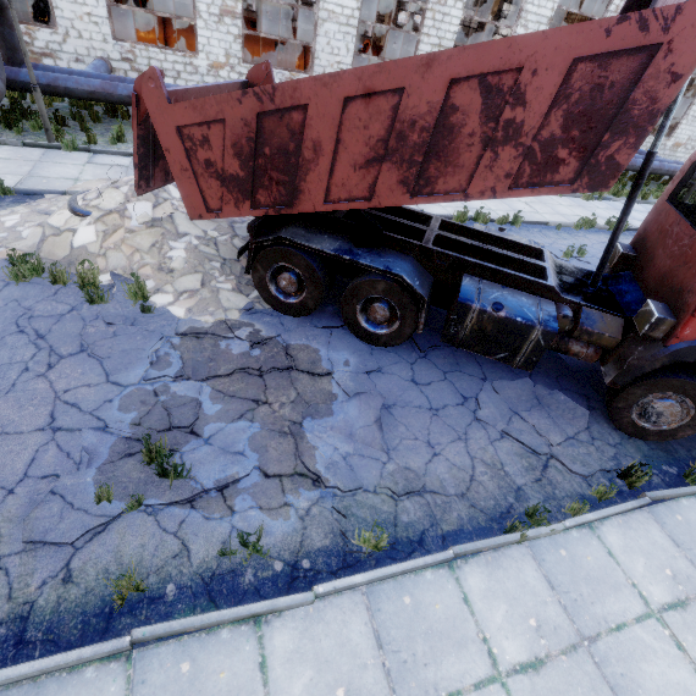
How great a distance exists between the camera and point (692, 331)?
187 inches

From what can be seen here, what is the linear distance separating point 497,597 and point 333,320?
460 cm

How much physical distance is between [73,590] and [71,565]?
22 cm

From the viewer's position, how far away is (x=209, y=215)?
5886 millimetres

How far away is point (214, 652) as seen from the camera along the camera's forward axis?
10.5 ft

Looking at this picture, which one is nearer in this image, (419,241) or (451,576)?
(451,576)

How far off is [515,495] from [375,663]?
2.59 m

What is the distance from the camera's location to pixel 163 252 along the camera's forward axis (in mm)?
6898

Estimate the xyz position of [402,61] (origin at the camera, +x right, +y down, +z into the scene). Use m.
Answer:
(0.56, -2.93, 4.08)

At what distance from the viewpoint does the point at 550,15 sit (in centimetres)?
1779

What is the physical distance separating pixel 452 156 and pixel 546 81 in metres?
1.06

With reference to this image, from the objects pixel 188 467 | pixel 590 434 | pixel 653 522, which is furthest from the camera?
pixel 590 434

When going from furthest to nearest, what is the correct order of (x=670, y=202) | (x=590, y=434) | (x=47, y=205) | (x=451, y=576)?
(x=47, y=205)
(x=670, y=202)
(x=590, y=434)
(x=451, y=576)

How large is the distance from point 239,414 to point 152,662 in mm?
2602

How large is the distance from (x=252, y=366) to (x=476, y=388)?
11.6 ft

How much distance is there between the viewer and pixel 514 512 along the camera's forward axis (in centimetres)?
469

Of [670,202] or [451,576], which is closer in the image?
[451,576]

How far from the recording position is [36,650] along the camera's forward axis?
303 centimetres

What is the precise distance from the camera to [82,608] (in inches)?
129

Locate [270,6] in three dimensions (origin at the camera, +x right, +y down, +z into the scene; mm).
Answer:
(-5468, -24108, 28330)

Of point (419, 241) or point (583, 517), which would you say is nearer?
point (583, 517)

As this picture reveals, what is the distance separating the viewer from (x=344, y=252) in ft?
19.1

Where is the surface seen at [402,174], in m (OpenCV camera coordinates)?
(0.65, -2.07, 4.70)
